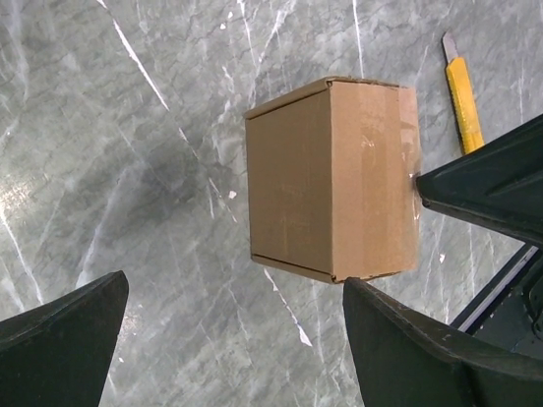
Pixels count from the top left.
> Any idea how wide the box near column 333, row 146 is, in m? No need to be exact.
0.11 meters
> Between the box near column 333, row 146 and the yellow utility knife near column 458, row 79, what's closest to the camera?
the box
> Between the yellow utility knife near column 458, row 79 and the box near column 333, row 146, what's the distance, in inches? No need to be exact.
10 inches
